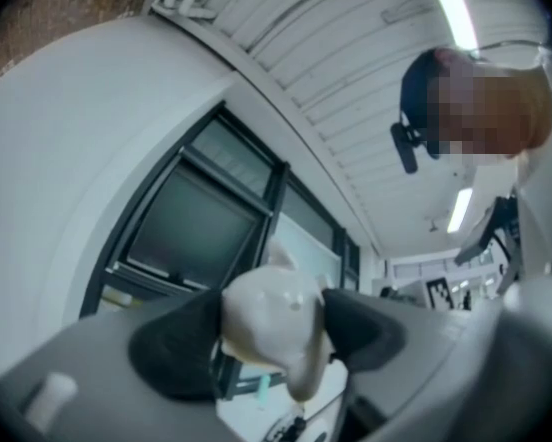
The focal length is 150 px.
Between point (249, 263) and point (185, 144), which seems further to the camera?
point (249, 263)

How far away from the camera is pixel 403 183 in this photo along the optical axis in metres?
1.768

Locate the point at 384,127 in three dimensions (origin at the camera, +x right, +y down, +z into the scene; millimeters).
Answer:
(1162, -987, 1250)

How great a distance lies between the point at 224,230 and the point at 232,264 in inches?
11.71

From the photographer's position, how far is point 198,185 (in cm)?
100.4

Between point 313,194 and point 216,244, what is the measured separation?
4.606ft

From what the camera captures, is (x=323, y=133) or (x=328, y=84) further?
(x=323, y=133)

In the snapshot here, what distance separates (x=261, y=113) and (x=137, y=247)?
1435 millimetres

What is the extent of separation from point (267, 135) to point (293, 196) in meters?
0.776

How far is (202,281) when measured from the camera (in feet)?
3.490

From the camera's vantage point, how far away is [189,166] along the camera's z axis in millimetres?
914

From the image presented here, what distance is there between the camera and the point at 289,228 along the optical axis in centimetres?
157.1

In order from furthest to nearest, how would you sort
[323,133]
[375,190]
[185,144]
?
1. [375,190]
2. [323,133]
3. [185,144]

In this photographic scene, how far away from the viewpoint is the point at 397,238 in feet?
9.937

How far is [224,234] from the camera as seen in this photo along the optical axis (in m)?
1.174

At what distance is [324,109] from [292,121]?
0.405 metres

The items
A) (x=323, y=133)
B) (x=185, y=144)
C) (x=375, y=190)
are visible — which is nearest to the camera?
(x=185, y=144)

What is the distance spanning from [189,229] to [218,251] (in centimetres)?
28.6

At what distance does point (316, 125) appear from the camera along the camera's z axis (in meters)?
1.459

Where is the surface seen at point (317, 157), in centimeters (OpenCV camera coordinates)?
(44.0, -66.9, 149.0)

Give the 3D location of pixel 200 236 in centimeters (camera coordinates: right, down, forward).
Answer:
(-56.4, 11.9, 105.6)

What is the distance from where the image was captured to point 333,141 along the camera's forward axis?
1.578 metres

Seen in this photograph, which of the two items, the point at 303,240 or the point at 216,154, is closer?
the point at 216,154
